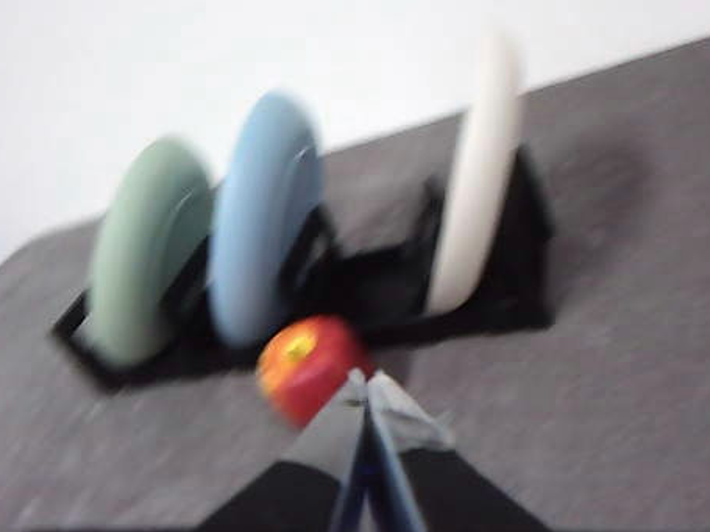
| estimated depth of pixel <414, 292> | 49.6 cm |
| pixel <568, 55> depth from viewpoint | 72.9 cm |
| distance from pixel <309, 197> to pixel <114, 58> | 46.3 cm |
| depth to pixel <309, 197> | 53.8 cm |
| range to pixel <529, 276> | 44.3 cm |
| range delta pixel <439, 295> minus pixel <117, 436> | -13.4 cm |
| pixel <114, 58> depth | 86.6 cm |
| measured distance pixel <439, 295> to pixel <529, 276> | 6.1 cm |
